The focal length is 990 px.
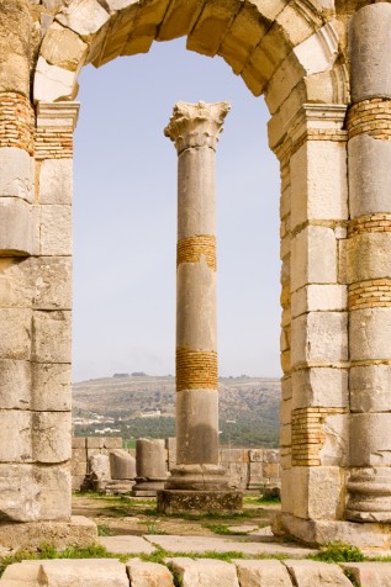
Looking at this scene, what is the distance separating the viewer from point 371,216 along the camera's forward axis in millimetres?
9395

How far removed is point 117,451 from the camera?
74.6ft

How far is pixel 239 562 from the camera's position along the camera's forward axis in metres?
7.75

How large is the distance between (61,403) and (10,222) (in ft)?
5.47

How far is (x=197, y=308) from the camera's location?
15.7m

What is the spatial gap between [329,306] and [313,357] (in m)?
0.52

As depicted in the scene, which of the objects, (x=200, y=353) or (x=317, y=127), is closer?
(x=317, y=127)

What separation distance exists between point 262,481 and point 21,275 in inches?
583

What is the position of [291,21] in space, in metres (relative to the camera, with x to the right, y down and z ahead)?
(0.95, -2.68, 9.77)

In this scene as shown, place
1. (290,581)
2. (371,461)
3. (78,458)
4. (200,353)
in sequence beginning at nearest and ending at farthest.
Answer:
(290,581)
(371,461)
(200,353)
(78,458)

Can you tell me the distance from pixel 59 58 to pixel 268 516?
723cm

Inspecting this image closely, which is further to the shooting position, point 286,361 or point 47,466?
point 286,361

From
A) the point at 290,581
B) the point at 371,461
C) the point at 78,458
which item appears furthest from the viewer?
the point at 78,458

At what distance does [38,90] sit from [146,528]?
201 inches

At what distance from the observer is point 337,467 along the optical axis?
365 inches

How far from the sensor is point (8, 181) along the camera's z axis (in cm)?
886

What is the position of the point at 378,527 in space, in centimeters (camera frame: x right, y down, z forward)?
(164, 210, 891)

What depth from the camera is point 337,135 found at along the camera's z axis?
9.72 metres

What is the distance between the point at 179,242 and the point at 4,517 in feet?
27.6

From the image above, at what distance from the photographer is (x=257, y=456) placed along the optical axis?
2319cm

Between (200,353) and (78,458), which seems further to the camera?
(78,458)

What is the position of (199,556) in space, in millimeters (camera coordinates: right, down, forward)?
(30, 2143, 8089)

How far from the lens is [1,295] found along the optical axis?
8873 mm
